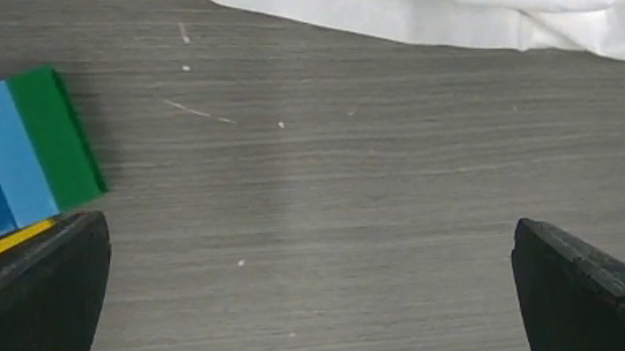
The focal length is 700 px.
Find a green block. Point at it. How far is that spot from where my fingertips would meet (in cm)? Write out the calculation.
Where the fingertips would meet: at (305, 227), depth ≈ 14.9 cm
Green block: at (36, 86), depth ≈ 31.1 cm
Forward = object depth − fingertip depth = 31.1 − 14.9 = 16.2 cm
Right of the fingertips ≈ -12.4 cm
Down from the fingertips ≈ -4.3 cm
Distance = √(forward² + right² + down²) = √(16.2² + (-12.4)² + (-4.3)²) = 20.8 cm
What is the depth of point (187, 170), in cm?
35.2
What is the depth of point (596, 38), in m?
0.373
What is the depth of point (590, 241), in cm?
39.1
